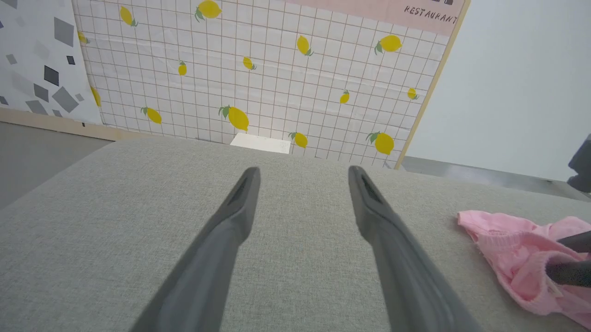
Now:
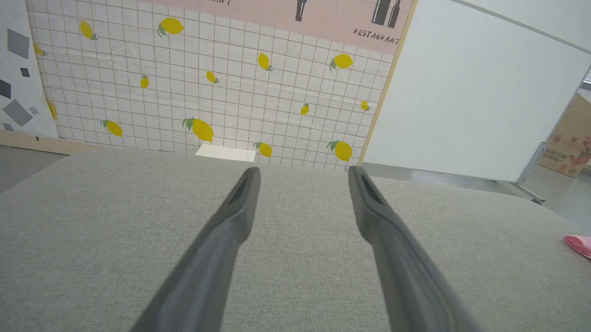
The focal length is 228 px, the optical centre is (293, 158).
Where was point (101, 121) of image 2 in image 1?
[142, 109]
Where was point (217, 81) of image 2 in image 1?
[254, 67]
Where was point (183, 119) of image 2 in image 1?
[219, 107]
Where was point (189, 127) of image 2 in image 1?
[225, 115]
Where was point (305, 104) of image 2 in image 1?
[346, 92]
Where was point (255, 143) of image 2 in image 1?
[290, 133]
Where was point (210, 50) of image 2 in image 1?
[247, 35]
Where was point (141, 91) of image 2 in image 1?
[178, 78]
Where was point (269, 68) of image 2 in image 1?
[309, 53]
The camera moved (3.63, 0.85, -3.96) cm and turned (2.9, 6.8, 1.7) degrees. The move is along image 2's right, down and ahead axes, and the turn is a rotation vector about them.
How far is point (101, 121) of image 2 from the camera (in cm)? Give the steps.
Same point in image 1: (142, 109)
Lens distortion: small
Corrected for the turn = (142, 109) rotated by (-2.9, -6.8, -1.7) degrees = (100, 122)
Parallax in x = 100 - 101 = -1 px, too small to triangulate
Depth ≈ 87.1 cm
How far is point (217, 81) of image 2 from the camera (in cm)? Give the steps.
Same point in image 1: (254, 67)
Lens distortion: small
Corrected for the turn = (254, 67) rotated by (-2.9, -6.8, -1.7) degrees = (224, 79)
Parallax in x = 224 - 217 = 7 px, too small to triangulate
Depth ≈ 82.5 cm
